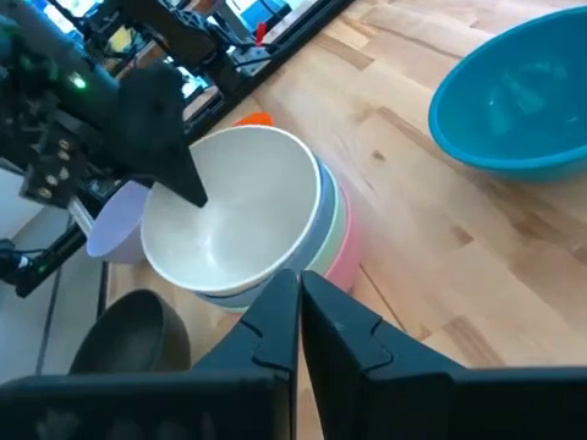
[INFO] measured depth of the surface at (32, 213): 3.83 m.
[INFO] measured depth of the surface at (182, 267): 0.32 m.
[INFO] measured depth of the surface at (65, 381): 0.03 m.
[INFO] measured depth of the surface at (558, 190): 0.31 m.
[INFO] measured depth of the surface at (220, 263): 0.34 m.
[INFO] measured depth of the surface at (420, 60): 0.49 m.
